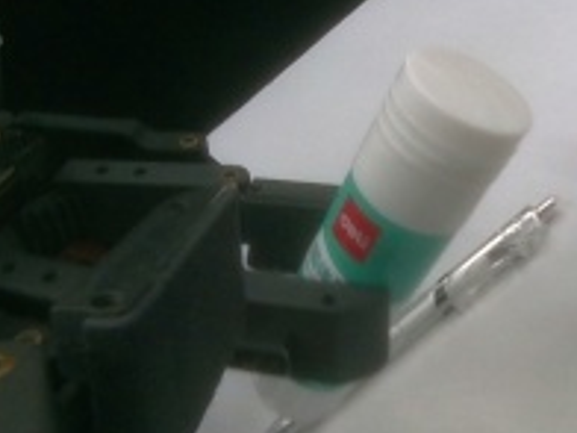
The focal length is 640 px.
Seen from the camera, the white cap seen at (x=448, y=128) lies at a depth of 11.0 cm.
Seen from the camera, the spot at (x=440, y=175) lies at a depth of 11.5 cm.
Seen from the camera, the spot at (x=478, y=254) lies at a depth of 24.5 cm.
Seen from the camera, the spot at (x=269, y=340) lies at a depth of 13.1 cm.
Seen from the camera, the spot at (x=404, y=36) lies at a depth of 44.3 cm.
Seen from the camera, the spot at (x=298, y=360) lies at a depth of 13.2 cm.
